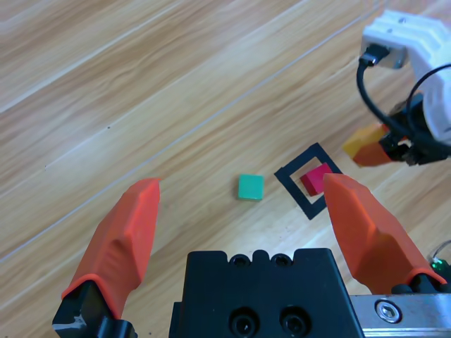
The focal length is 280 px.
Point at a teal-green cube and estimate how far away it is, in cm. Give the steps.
Pixel: (251, 184)
Edge pixels: (250, 200), (252, 175)
Apparent span = √((252 − 250)² + (200 − 175)²) = 25 px
True span ≈ 4.2 cm
Depth = focal length × true span / apparent span = 280 × 4.2 / 25 = 47.0 cm
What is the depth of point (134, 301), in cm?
45.6
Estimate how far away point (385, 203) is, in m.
0.49
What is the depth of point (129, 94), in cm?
53.0
